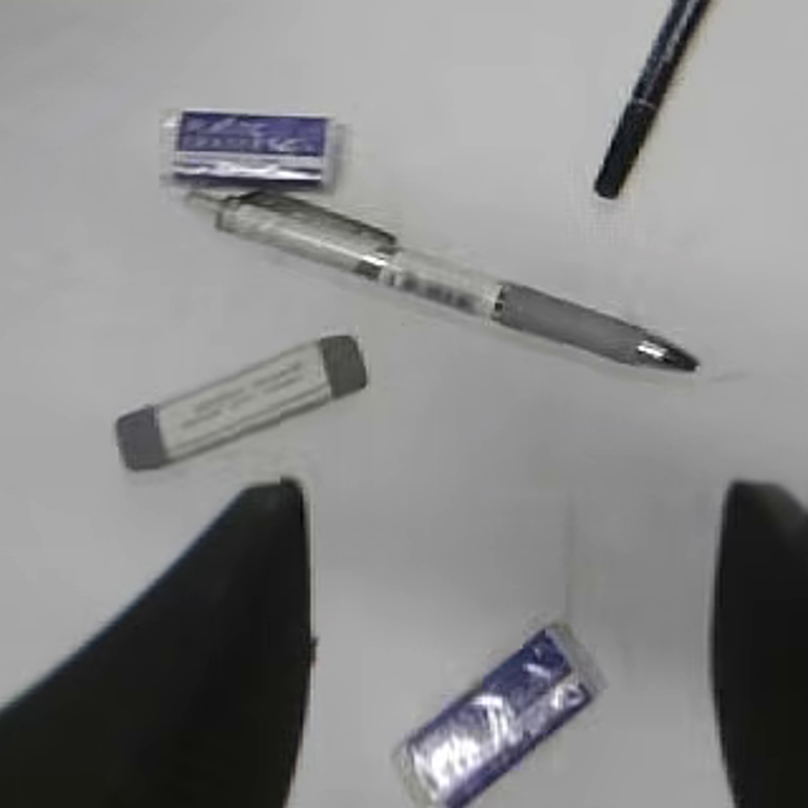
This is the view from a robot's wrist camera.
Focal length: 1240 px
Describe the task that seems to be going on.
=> Possibly picking up or sorting stationery
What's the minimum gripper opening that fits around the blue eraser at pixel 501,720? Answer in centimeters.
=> 2.0 centimeters
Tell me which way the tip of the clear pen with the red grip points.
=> The clear pen's grip is grey, not red, and its tip points to the right and slightly down.
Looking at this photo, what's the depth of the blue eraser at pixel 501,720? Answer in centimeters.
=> 30.4 centimeters
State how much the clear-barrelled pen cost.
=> Can't tell its price from the photo
